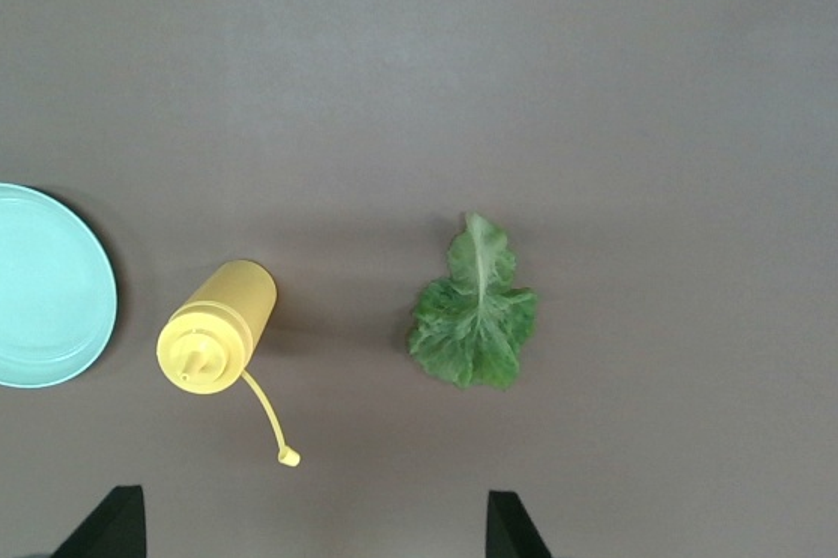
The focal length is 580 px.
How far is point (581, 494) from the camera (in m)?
0.612
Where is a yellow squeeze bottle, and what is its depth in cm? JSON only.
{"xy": [208, 342], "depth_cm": 39.4}
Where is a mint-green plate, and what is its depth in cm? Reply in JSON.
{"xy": [11, 282], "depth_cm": 55.8}
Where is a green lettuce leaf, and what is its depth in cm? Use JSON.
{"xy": [474, 319], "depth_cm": 54.5}
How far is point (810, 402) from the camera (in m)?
0.576
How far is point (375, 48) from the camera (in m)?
0.498
